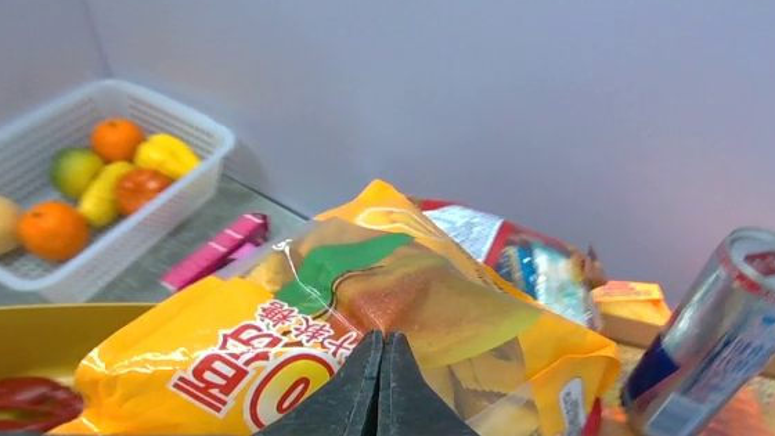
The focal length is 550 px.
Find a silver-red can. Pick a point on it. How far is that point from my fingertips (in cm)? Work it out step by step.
Where the fingertips would meet: at (384, 346), depth ≈ 14.9 cm
Silver-red can: at (763, 281), depth ≈ 24.8 cm
Forward = object depth - fingertip depth = 24.8 - 14.9 = 9.9 cm
Right of the fingertips ≈ 17.1 cm
Down from the fingertips ≈ -1.7 cm
Total distance = √(forward² + right² + down²) = √(9.9² + 17.1² + (-1.7)²) = 19.8 cm
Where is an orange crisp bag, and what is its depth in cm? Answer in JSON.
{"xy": [222, 357], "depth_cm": 14.7}
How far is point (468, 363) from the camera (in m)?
0.171
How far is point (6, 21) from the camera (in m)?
0.678
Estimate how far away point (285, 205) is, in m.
0.838
